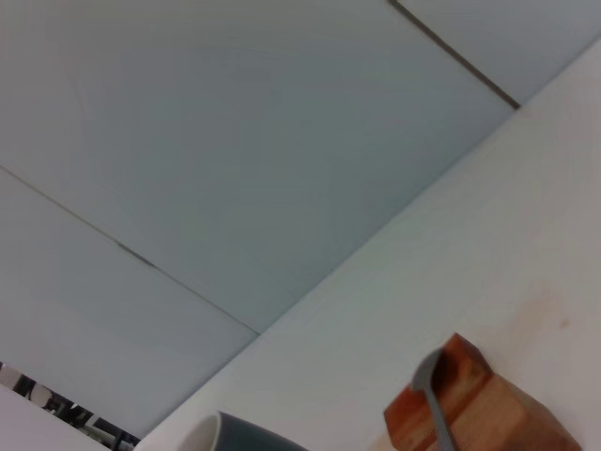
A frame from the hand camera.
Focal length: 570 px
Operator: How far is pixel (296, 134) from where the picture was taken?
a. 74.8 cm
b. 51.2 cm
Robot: b
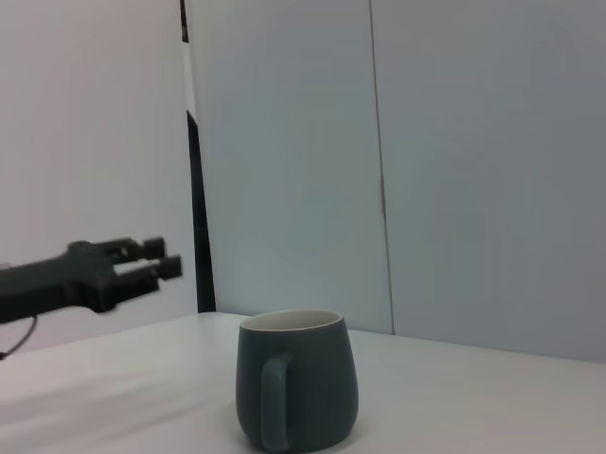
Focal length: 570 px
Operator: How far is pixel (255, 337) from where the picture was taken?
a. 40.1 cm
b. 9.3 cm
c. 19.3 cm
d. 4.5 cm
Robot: a
